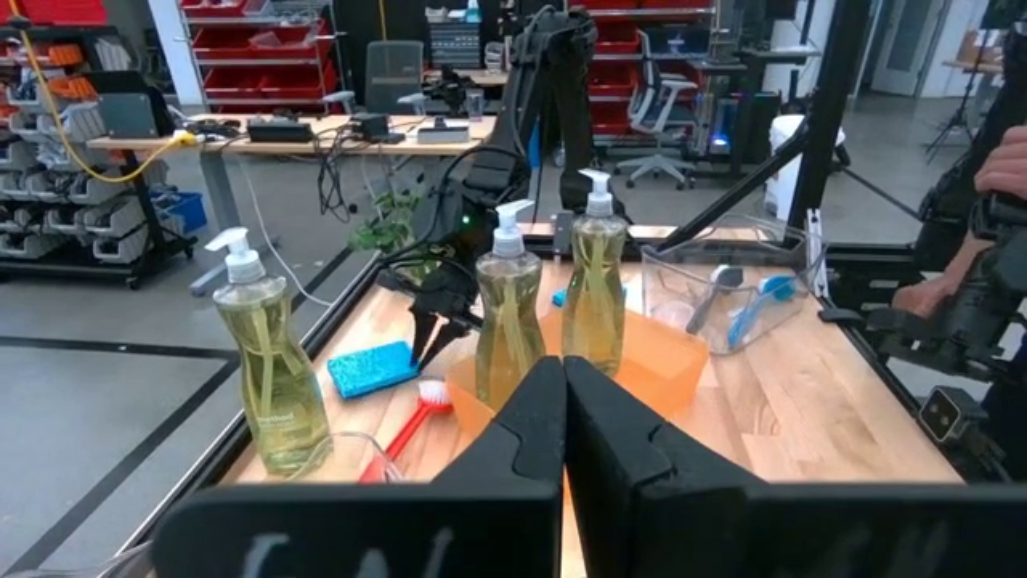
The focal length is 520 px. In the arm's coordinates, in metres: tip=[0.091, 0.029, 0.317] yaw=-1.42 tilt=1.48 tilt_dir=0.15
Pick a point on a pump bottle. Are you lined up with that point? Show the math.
Pump bottle: at (283, 407)
Spot straight below the gripper: below the image
Gap right in the image: about -0.232 m
Gap up in the image: about 0.303 m
Image right, in the arm's axes = (cos(yaw), sin(yaw)) = (cos(-1.42), sin(-1.42)) = (0.150, -0.989)
Image up, in the arm's axes = (-sin(yaw), cos(yaw)) = (0.989, 0.150)
Move = gap right * image right + gap up * image up = -0.232 * (0.150, -0.989) + 0.303 * (0.989, 0.150) = (0.265, 0.275) m
New position = tip + move = (0.091, 0.029) + (0.265, 0.275) = (0.356, 0.304) m
Distance to move = sqrt(0.265^2 + 0.275^2) = 0.382 m
Lined up (within 0.02 m)? 0.382 >= 0.02, so no
